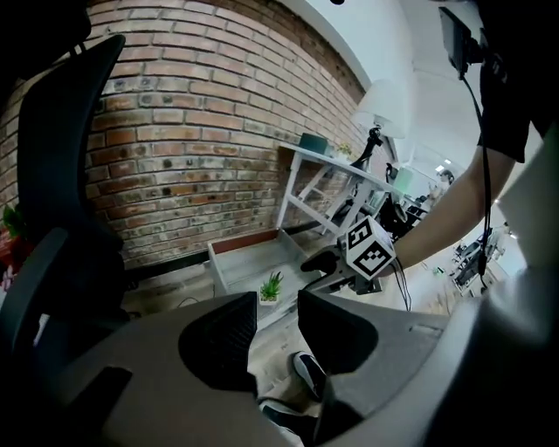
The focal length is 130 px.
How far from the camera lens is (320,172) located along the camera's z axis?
2.070 feet

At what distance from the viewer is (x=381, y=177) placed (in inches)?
96.86

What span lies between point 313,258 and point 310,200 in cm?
92.2

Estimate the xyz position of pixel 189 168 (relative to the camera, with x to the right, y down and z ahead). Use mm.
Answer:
(-366, -236, 466)

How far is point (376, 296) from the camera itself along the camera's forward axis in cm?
90.5

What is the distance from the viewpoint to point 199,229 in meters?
0.66

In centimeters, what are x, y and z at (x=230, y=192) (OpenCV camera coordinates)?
(-25.0, -17.2, 65.2)

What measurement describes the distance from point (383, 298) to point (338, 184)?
3.919 feet

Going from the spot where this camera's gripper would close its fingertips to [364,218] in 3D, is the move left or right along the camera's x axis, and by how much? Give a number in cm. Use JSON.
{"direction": "right", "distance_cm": 15.9}

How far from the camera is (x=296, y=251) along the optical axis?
549 mm

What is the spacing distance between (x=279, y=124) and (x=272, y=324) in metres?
1.04

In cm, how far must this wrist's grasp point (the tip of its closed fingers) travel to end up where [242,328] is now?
5.0

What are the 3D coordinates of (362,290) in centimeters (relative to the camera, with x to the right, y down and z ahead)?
(18.5, 14.2, 24.7)

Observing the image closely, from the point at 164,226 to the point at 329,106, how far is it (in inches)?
46.77

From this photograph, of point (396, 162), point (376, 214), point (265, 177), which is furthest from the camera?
point (396, 162)

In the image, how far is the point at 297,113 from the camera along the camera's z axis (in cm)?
59.1

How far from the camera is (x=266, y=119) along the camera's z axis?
52.9 centimetres

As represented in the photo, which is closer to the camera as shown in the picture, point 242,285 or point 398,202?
point 242,285

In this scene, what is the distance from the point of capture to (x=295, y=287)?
0.45m

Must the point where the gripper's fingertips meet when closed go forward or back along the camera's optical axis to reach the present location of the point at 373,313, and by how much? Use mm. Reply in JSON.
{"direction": "back", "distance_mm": 57}

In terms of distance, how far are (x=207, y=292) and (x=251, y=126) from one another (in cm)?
88.0

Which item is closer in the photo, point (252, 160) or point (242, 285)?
point (242, 285)

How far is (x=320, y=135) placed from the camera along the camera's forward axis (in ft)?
2.58

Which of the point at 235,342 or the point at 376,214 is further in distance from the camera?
the point at 376,214

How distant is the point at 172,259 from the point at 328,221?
2.814 ft

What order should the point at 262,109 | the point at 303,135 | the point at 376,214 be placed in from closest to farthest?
1. the point at 262,109
2. the point at 303,135
3. the point at 376,214

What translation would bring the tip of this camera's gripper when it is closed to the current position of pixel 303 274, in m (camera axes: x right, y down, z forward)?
(0.090, 0.140, 0.393)
